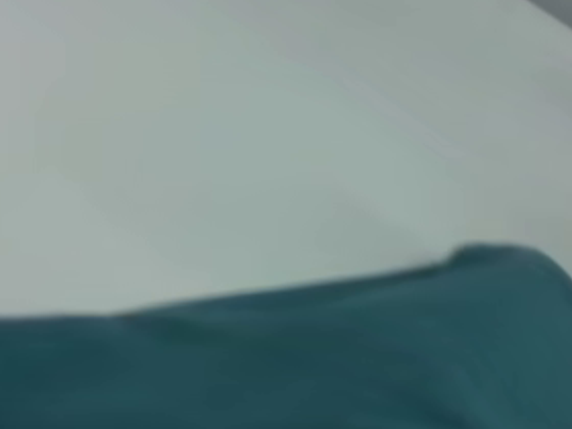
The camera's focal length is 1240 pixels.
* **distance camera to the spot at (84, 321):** 35.0 centimetres
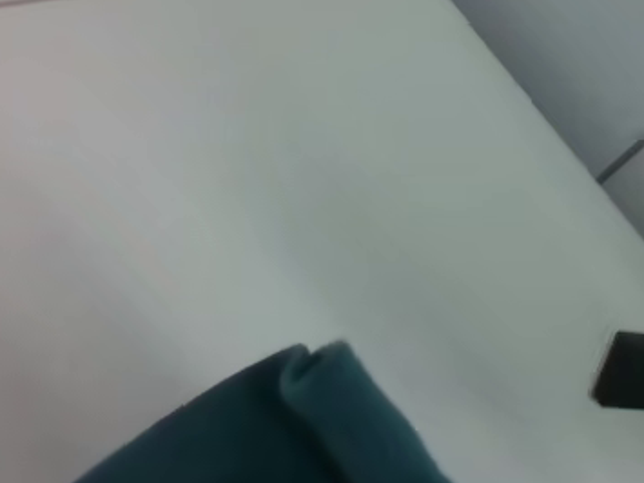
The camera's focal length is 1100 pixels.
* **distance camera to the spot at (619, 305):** 61.6 centimetres
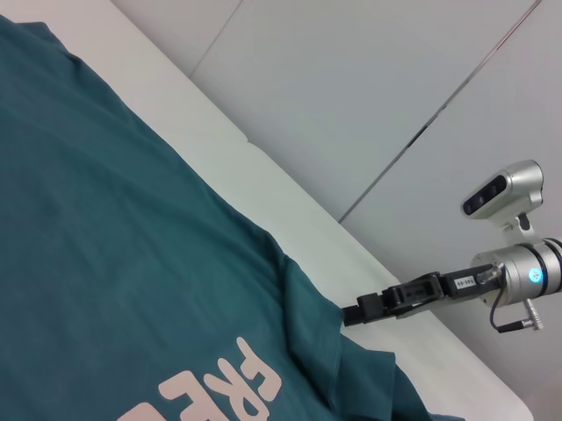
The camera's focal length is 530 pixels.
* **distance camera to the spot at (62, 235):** 36.1 centimetres
